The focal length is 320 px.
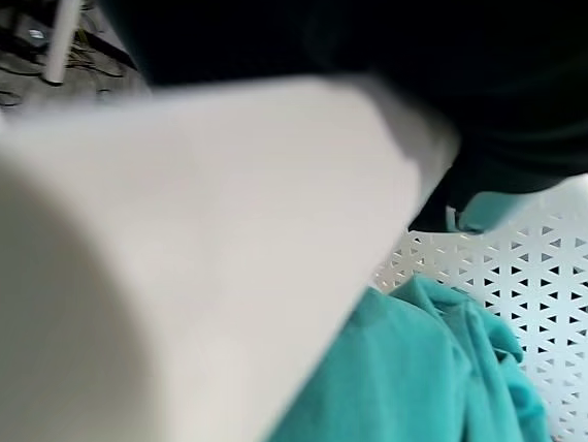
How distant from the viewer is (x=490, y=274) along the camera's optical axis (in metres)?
0.221

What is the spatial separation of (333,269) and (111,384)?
0.039 metres

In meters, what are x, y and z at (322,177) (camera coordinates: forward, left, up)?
(0.057, -0.005, 0.008)

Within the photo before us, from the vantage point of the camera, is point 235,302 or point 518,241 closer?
point 235,302

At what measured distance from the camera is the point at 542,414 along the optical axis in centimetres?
12.6

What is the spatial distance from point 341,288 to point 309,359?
1.5 cm

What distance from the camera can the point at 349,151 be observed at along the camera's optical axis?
0.197 ft

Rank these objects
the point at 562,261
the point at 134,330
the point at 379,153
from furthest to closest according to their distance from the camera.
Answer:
the point at 562,261 → the point at 379,153 → the point at 134,330

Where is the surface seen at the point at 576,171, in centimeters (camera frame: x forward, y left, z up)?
(6.7, -5.7, 1.0)

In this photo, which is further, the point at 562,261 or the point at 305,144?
the point at 562,261

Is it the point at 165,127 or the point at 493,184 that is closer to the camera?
the point at 165,127

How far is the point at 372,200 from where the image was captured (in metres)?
0.063

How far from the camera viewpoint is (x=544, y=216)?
0.197 metres

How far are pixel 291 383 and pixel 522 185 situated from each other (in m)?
0.067

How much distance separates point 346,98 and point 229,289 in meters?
0.040

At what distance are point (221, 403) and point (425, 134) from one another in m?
0.065

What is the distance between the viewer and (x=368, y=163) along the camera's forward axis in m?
0.062

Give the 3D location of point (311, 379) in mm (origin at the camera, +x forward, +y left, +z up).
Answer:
(77, -4, -39)

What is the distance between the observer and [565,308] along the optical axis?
0.205 metres

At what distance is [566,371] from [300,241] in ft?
0.876

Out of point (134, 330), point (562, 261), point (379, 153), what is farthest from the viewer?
point (562, 261)

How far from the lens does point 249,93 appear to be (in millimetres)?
55

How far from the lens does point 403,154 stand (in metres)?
0.068
